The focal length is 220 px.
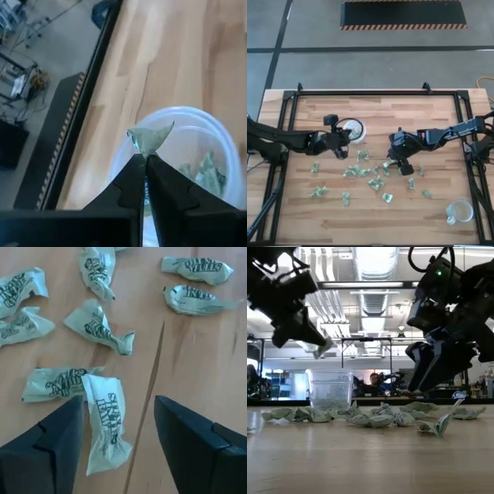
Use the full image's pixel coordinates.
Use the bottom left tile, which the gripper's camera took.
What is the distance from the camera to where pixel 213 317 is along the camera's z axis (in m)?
0.180

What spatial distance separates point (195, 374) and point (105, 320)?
74 mm

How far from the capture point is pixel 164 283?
18.6 centimetres

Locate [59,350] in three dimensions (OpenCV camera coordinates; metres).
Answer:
(-0.046, -0.014, 0.155)

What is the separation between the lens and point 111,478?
0.133m

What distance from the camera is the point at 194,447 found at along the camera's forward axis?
7.3 centimetres

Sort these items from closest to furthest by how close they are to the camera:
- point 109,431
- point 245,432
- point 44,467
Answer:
point 44,467 → point 109,431 → point 245,432

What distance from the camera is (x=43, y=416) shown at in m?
0.139

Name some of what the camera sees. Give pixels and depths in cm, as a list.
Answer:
- sachet [105,421]: 12.8 cm

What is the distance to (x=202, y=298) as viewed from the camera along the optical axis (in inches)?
6.82

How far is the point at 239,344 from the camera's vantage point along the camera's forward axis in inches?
6.89

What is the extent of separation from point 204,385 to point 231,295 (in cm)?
8.3

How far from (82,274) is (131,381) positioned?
9.6 cm

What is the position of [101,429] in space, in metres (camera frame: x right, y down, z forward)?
(-0.013, 0.033, 0.127)

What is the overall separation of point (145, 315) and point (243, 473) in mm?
138

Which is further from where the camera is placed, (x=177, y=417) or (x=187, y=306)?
(x=187, y=306)

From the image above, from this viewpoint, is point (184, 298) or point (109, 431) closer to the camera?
point (109, 431)

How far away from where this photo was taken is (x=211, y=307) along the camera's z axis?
0.172 metres
